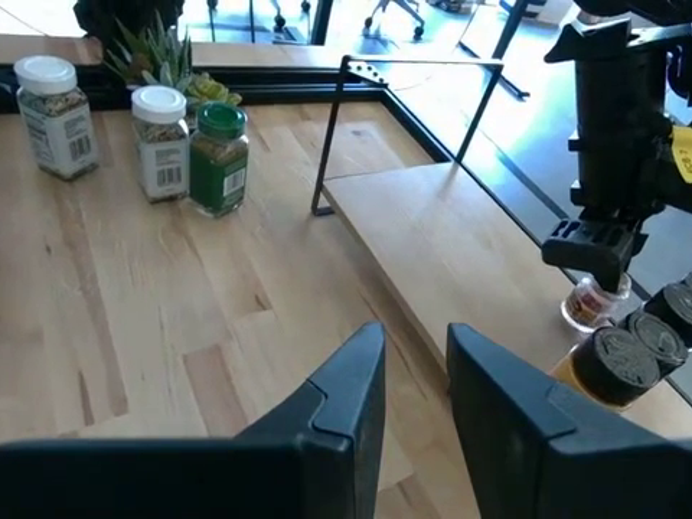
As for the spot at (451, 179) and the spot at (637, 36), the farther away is the spot at (451, 179).
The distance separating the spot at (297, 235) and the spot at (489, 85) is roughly 28.1 cm.
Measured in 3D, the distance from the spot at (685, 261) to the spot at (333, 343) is 239.1 cm.
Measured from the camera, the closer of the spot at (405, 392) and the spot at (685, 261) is the spot at (405, 392).
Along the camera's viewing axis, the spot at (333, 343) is 42.0 cm out.
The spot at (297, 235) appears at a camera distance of 50.6 cm.
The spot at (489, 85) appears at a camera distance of 52.9 cm.
